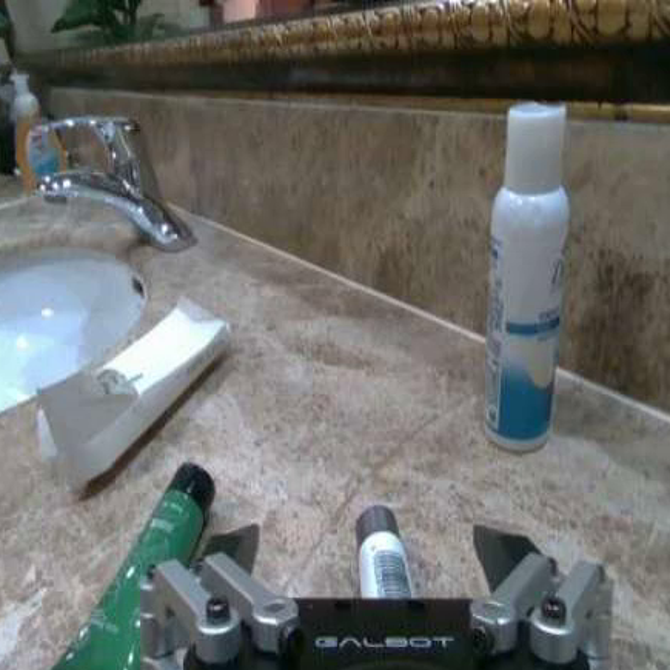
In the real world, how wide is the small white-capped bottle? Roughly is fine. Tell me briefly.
I'd estimate 36 millimeters.

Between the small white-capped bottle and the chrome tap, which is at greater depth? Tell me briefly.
The chrome tap is the more distant one.

